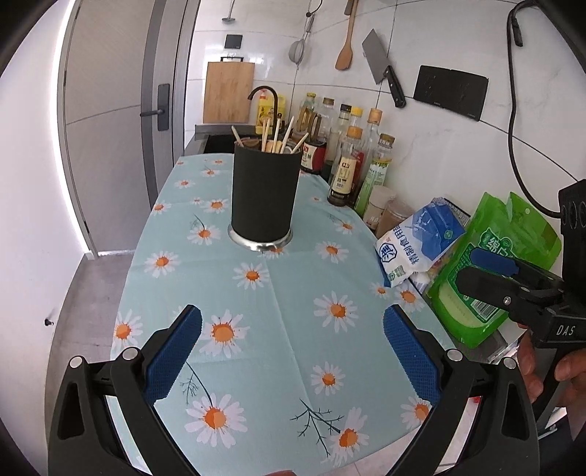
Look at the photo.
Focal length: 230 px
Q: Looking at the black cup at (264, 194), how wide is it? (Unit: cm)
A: The width across the black cup at (264, 194) works out to 10.1 centimeters.
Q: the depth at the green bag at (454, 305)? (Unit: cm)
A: The distance between the lens and the green bag at (454, 305) is 28.3 centimeters.
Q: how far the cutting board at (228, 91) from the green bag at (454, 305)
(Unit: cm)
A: The distance from the cutting board at (228, 91) to the green bag at (454, 305) is 128.3 centimeters.
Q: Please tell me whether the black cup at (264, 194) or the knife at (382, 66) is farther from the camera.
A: When the black cup at (264, 194) and the knife at (382, 66) are compared by camera distance, the farther is the knife.
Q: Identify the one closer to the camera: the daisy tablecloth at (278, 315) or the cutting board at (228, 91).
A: Between the daisy tablecloth at (278, 315) and the cutting board at (228, 91), the one more in the foreground is the daisy tablecloth.
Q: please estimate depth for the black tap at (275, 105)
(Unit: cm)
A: In camera coordinates, the black tap at (275, 105) has a depth of 96.8 centimeters.
